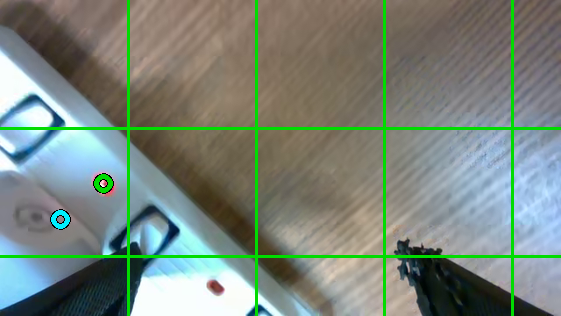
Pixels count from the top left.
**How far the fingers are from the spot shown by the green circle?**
65mm

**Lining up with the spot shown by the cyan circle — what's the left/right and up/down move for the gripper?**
Left by 61mm and up by 23mm

